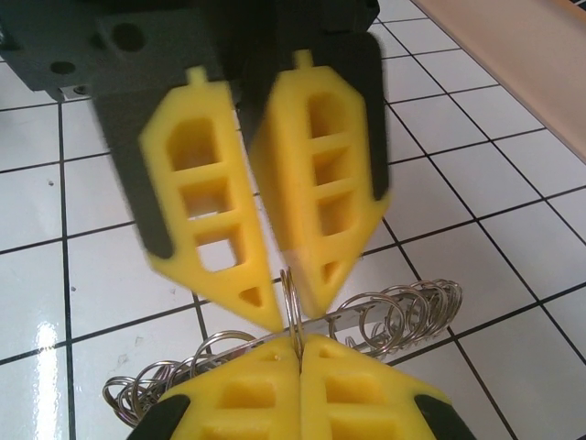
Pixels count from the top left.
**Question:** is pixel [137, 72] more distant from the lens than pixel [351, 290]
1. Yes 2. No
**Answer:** 2

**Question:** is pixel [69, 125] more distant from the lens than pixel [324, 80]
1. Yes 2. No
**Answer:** 1

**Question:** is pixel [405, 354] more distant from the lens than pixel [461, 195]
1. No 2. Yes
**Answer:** 1

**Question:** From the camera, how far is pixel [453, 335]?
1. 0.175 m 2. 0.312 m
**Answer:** 2

